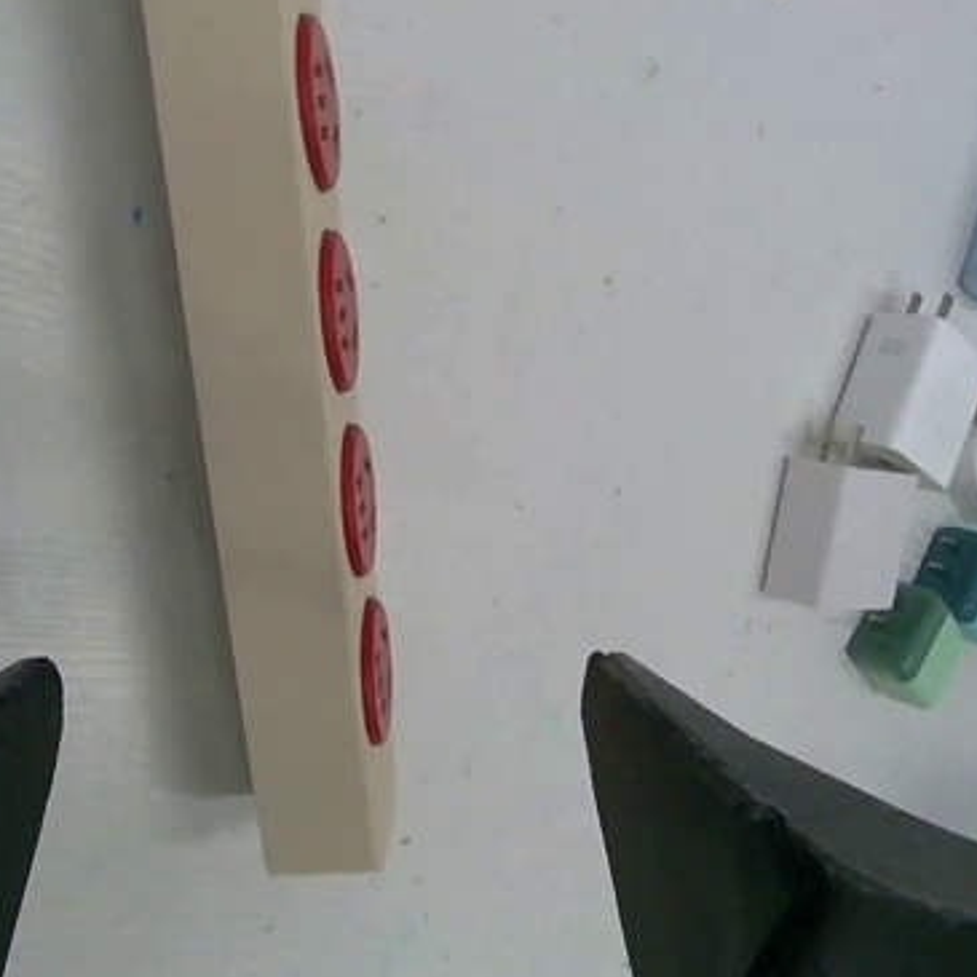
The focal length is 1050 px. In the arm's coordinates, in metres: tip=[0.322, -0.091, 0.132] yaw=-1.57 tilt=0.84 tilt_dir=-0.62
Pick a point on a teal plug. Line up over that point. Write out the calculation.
Teal plug: pixel (967, 571)
Going straight down, the gripper lands at: (62, 511)
Error right in the picture: about 0.401 m
Error up in the picture: about -0.071 m
Picture right, in the arm's axes = (cos(yaw), sin(yaw)) = (cos(-1.57), sin(-1.57)) = (0.001, -1.000)
Picture up, in the arm's axes = (-sin(yaw), cos(yaw)) = (1.000, 0.001)
Move = error right * picture right + error up * picture up = 0.401 * (0.001, -1.000) + (-0.071) * (1.000, 0.001) = (-0.071, -0.401) m
New position = tip + move = (0.322, -0.091) + (-0.071, -0.401) = (0.251, -0.492) m
Length of the move = sqrt((-0.071)^2 + (-0.401)^2) = 0.407 m
Lined up before moving (within 0.02 m)? 0.407 >= 0.02, so no
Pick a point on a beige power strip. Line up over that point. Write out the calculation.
Beige power strip: pixel (247, 97)
Going straight down, the gripper lands at: (62, 511)
Error right in the picture: about 0.028 m
Error up in the picture: about 0.090 m
Picture right, in the arm's axes = (cos(yaw), sin(yaw)) = (cos(-1.57), sin(-1.57)) = (0.001, -1.000)
Picture up, in the arm's axes = (-sin(yaw), cos(yaw)) = (1.000, 0.001)
Move = error right * picture right + error up * picture up = 0.028 * (0.001, -1.000) + 0.090 * (1.000, 0.001) = (0.090, -0.028) m
New position = tip + move = (0.322, -0.091) + (0.090, -0.028) = (0.412, -0.119) m
Length of the move = sqrt(0.090^2 + (-0.028)^2) = 0.094 m
Lined up before moving (within 0.02 m)? 0.094 >= 0.02, so no
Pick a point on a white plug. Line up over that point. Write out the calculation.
White plug: pixel (919, 376)
Going straight down, the gripper lands at: (62, 511)
Error right in the picture: about 0.323 m
Error up in the picture: about 0.021 m
Picture right, in the arm's axes = (cos(yaw), sin(yaw)) = (cos(-1.57), sin(-1.57)) = (0.001, -1.000)
Picture up, in the arm's axes = (-sin(yaw), cos(yaw)) = (1.000, 0.001)
Move = error right * picture right + error up * picture up = 0.323 * (0.001, -1.000) + 0.021 * (1.000, 0.001) = (0.021, -0.323) m
New position = tip + move = (0.322, -0.091) + (0.021, -0.323) = (0.343, -0.414) m
Length of the move = sqrt(0.021^2 + (-0.323)^2) = 0.324 m
Lined up before moving (within 0.02 m)? 0.324 >= 0.02, so no
